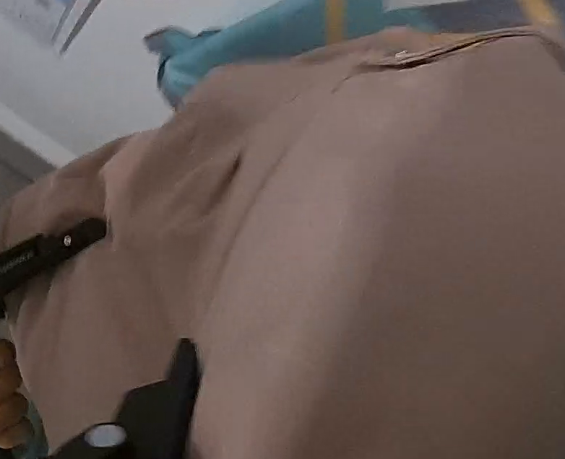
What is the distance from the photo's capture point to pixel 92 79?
0.54m

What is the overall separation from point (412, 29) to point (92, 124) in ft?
2.35

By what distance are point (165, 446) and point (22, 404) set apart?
0.750ft

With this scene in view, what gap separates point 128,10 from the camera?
338 mm

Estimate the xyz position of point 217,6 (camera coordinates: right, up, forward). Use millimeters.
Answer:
(-45, 159, 288)

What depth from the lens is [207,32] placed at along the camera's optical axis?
313 millimetres

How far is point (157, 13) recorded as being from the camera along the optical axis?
0.33 metres

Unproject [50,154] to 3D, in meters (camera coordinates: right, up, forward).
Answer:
(-0.667, 0.222, 1.156)

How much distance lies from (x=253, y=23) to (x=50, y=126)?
0.91 m

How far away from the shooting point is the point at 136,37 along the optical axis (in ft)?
1.25

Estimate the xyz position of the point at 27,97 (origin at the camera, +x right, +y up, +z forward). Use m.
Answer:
(-0.545, 0.290, 0.820)

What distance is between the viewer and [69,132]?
0.94m

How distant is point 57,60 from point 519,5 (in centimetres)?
57.1

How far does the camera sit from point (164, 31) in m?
0.34

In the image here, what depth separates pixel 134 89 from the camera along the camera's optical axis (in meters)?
0.51

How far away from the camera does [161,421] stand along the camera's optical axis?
78 millimetres
